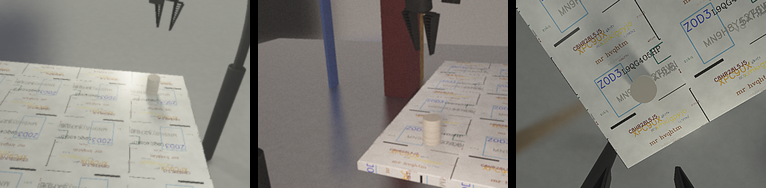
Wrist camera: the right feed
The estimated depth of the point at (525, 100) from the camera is 112.3 centimetres.
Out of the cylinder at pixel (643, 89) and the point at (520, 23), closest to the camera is the cylinder at pixel (643, 89).
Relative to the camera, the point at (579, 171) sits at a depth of 118.3 centimetres.
